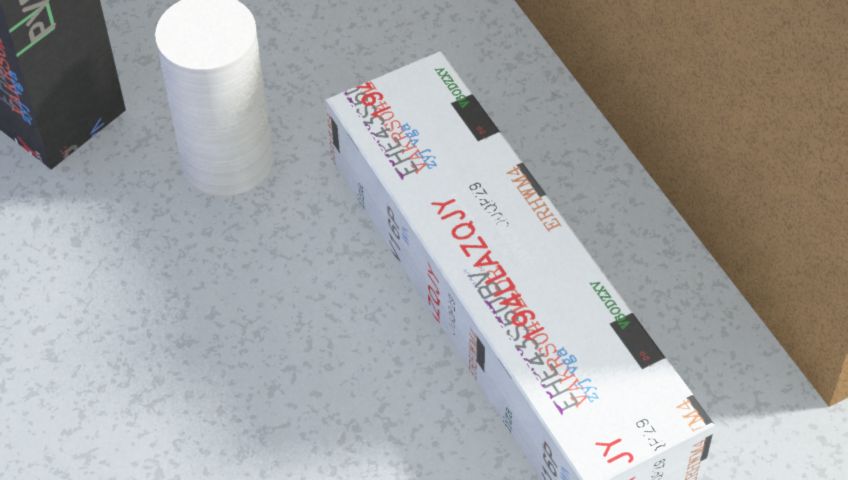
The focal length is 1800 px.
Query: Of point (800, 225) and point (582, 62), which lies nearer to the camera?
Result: Point (800, 225).
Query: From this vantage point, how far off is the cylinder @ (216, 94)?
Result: 61.6 centimeters.
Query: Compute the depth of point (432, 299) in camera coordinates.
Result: 62.3 centimeters.
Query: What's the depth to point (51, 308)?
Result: 63.5 centimeters.
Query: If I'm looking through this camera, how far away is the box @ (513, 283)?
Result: 59.5 centimeters.
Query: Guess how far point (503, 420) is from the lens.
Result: 60.4 centimeters.
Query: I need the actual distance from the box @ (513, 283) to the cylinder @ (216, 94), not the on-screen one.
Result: 12.1 centimeters.
